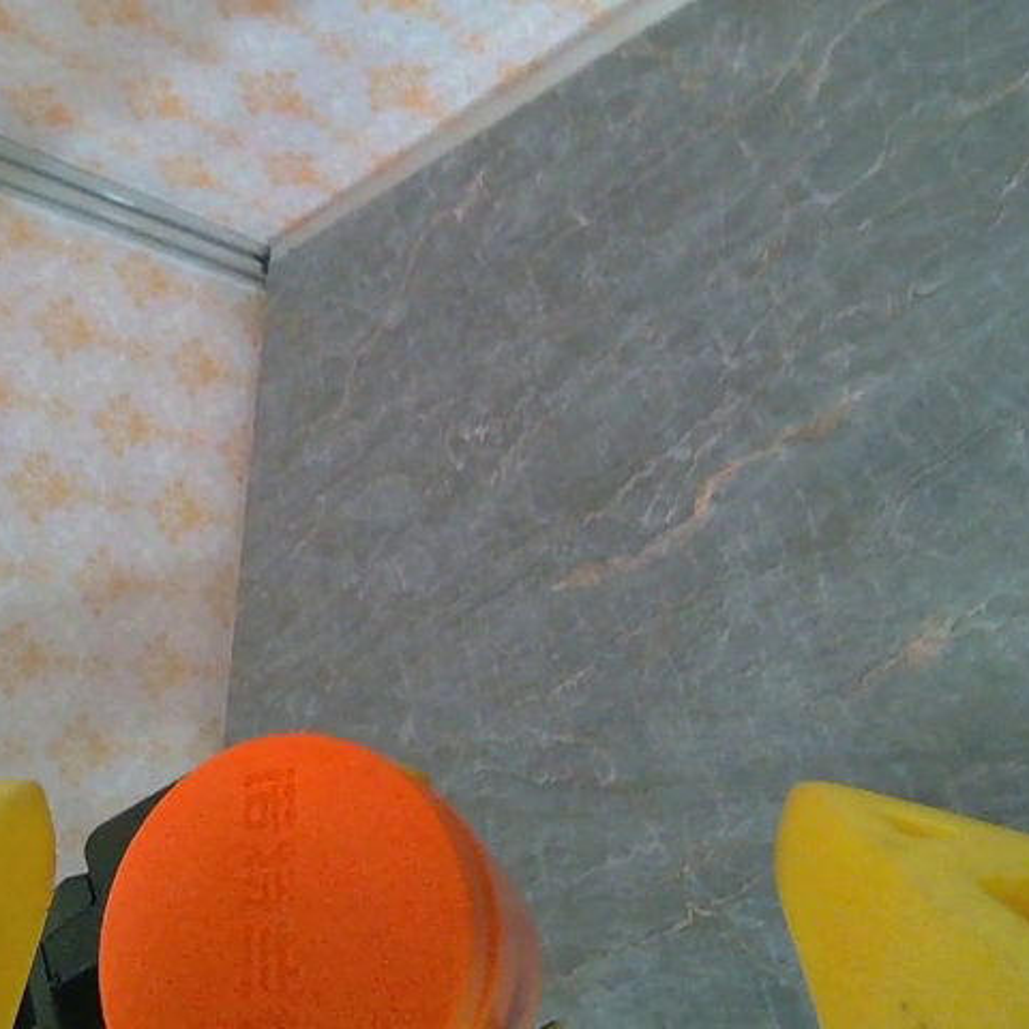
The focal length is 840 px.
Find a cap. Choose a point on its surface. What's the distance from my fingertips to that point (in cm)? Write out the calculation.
Where the fingertips would meet: at (417, 822), depth ≈ 9.3 cm
Cap: at (288, 880), depth ≈ 11.1 cm
Forward = object depth − fingertip depth = 11.1 − 9.3 = 1.8 cm
Right of the fingertips ≈ -1.7 cm
Down from the fingertips ≈ 1.5 cm
Distance = √(forward² + right² + down²) = √(1.8² + (-1.7)² + 1.5²) = 2.9 cm
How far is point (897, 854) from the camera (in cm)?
7.3
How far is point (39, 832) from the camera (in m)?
0.091
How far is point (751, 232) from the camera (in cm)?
39.8
